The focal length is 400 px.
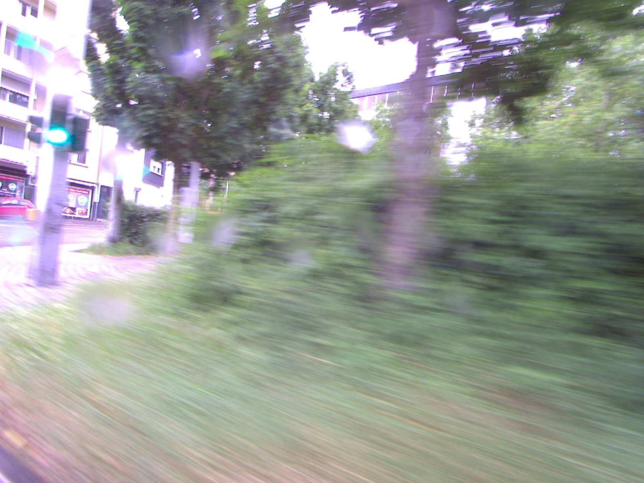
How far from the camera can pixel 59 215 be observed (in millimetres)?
6625

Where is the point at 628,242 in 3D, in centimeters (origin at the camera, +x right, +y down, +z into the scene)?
(225, 0, 294)

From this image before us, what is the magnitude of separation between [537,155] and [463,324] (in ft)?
4.59

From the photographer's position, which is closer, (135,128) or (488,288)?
(488,288)

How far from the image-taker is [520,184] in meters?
2.98

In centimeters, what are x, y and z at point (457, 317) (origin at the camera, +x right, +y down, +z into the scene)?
(101, 55, 296)

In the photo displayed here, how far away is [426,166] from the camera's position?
294 centimetres

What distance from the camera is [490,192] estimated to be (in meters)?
3.25

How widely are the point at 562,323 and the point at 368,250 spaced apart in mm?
1408

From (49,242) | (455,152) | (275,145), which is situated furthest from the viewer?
(49,242)

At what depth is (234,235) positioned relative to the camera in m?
3.58

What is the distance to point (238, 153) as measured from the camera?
15.1 meters

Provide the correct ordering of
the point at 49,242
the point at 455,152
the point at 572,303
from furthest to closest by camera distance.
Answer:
the point at 49,242
the point at 455,152
the point at 572,303

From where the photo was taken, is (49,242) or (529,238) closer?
(529,238)

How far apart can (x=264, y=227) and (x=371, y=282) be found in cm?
119

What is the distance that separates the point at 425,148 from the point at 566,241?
3.95ft

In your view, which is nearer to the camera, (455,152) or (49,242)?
(455,152)

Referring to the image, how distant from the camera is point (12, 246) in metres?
13.3

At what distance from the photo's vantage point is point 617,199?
2941mm

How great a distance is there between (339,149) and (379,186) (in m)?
1.27

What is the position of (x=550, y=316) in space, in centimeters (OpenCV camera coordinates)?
(150, 48, 261)

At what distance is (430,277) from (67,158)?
21.0ft

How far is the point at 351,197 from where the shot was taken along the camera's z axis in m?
3.38
